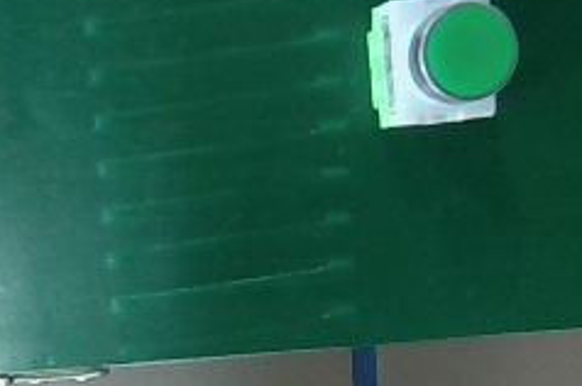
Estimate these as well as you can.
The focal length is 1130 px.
the button span across: 2.9 centimetres.
